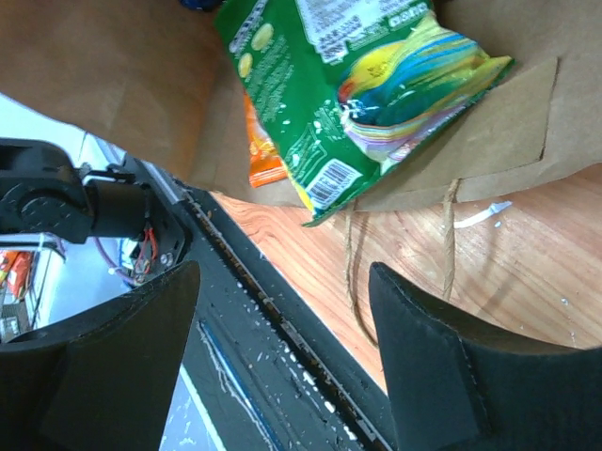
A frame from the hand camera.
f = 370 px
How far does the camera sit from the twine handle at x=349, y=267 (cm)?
That's 23.0 cm.

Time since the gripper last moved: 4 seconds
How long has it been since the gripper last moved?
4 seconds

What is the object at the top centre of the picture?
It is a shiny green packet with a colourful picture and a barcode on it.

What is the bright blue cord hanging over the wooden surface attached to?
The cord is tan, not blue; it's attached to the paper bag.

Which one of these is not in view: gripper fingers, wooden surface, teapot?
Teapot

